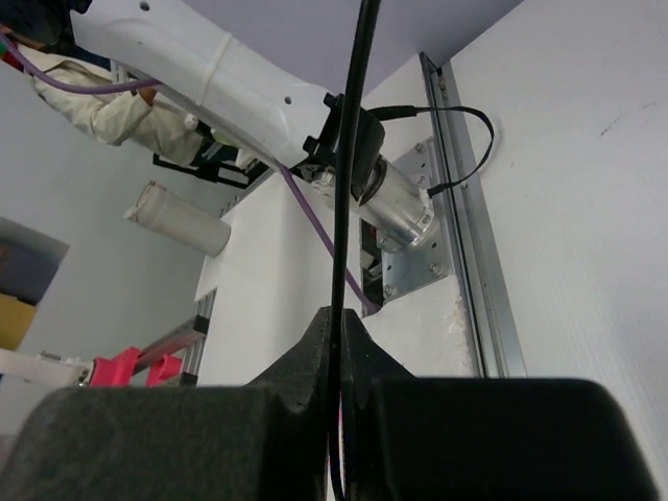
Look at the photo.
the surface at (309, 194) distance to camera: 0.67 metres
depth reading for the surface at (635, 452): 0.03 metres
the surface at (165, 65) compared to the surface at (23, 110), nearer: the surface at (165, 65)
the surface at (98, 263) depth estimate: 1.98 metres
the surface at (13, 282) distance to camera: 1.75 metres
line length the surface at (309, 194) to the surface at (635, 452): 0.65 metres
